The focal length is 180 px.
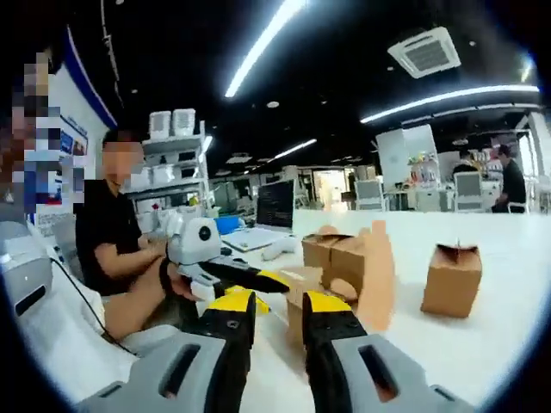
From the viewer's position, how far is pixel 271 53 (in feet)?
5.49

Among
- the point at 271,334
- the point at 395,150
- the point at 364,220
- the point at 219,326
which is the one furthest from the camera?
the point at 395,150

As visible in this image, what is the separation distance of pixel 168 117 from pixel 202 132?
58.9 centimetres

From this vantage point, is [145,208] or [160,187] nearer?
[160,187]

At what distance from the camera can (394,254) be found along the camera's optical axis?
1.400 feet

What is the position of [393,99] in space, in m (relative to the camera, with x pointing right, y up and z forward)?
(2.314, 2.193, 2.647)

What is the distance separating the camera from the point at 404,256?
0.39 metres

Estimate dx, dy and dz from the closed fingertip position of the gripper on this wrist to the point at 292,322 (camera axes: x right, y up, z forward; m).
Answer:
(0.007, -0.096, 0.078)

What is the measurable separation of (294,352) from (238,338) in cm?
18.7

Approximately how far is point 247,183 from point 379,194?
4448 mm

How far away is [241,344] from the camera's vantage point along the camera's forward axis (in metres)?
0.06

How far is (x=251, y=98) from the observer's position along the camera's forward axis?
2.74 meters

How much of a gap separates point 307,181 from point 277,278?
571.8 cm

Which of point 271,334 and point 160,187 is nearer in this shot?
point 271,334

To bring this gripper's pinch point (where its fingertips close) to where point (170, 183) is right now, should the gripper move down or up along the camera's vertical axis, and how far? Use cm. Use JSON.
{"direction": "up", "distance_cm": 33.6}

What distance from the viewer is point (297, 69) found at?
2.04m

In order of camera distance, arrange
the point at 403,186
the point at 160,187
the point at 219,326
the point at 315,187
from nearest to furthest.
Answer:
the point at 219,326 < the point at 160,187 < the point at 403,186 < the point at 315,187

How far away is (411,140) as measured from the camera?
9.940 feet

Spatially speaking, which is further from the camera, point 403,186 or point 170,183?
point 403,186

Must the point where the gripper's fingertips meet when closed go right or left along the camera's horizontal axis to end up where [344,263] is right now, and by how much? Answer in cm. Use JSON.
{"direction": "right", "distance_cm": 11.7}

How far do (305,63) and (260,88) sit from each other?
876mm

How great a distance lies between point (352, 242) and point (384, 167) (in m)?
5.23

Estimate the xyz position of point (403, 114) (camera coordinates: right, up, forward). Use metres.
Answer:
(3.170, 2.383, 3.353)

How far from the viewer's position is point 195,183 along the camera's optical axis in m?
2.33

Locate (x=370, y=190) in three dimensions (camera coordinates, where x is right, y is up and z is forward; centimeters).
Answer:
(144.4, 26.7, 259.1)

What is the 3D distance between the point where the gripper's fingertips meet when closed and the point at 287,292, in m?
0.11

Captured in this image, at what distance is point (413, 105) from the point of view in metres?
2.55
